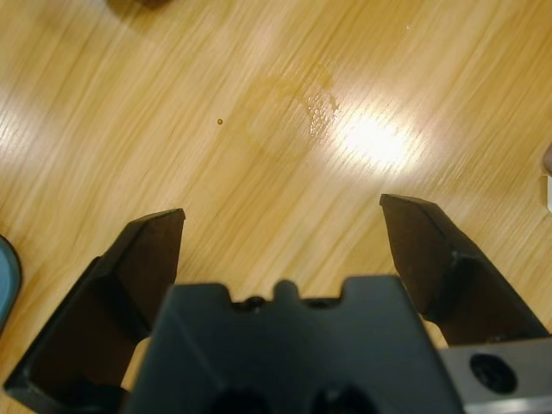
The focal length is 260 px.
Question: What's the depth to the spot at pixel (x=45, y=173)?
Answer: The spot at pixel (x=45, y=173) sits about 183 mm away.

Question: If I'm looking through this camera, how far away is the spot at pixel (x=481, y=202)?
Answer: Depth: 193 mm.

Question: For this image, determine the depth of the spot at pixel (x=183, y=169).
Answer: 186 mm.

Question: How far apart, point to point, are the spot at pixel (x=183, y=169) and the spot at pixel (x=191, y=45)?
Answer: It's about 85 mm.

